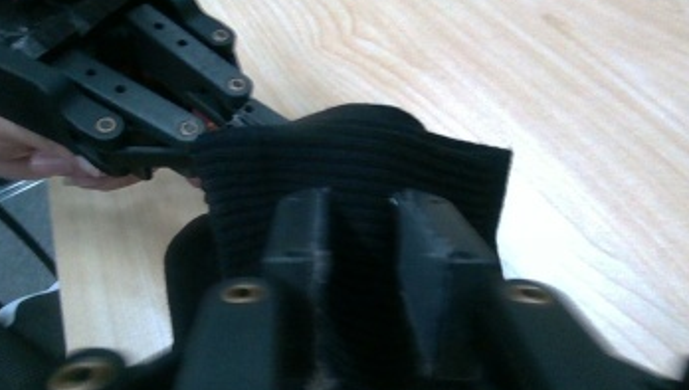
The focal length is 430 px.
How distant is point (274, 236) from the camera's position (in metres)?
0.08

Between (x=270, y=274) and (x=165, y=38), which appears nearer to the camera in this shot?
(x=270, y=274)

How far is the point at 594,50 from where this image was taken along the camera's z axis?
0.897ft

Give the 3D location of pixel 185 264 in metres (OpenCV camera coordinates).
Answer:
(-0.085, 0.037, 0.223)

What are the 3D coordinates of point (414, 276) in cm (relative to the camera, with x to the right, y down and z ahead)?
(1.4, 1.7, 8.8)

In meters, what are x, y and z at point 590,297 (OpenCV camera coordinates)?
(0.107, 0.045, 0.193)

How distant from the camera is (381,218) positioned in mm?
101

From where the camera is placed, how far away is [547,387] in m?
0.05

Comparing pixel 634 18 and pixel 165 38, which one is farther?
pixel 634 18

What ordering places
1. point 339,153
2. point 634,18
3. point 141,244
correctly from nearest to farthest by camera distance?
1. point 339,153
2. point 141,244
3. point 634,18

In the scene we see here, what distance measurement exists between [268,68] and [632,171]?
234mm

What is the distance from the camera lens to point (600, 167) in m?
0.23

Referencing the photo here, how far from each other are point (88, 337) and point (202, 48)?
17.0 centimetres

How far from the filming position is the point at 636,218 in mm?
210

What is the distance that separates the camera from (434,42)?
0.30 meters

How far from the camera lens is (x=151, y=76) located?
149mm

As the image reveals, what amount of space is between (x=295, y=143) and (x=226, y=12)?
12.29 inches

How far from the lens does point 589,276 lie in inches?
7.78

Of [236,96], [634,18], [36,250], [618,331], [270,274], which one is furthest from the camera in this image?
[36,250]

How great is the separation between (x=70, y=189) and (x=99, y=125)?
199 mm

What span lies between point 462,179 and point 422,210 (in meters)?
0.03

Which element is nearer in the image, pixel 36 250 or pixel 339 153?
pixel 339 153

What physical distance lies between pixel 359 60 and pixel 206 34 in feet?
0.57
